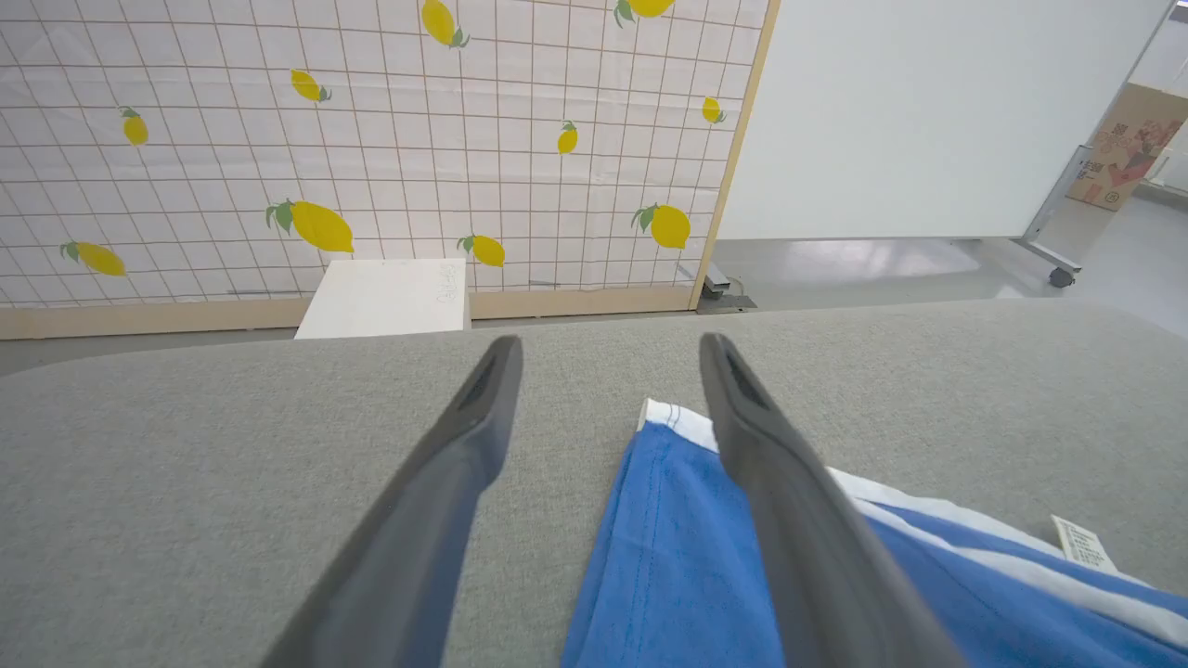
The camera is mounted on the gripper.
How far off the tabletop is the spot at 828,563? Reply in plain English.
Its height is 0.135 m.
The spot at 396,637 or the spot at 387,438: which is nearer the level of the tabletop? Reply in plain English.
The spot at 387,438 is lower.
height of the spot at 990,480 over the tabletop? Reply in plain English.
Its height is 0.000 m.
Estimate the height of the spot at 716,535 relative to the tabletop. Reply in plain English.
Its height is 0.015 m.
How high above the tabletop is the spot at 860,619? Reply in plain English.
It's 0.136 m up.
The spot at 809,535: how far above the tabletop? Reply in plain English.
It's 0.134 m up.
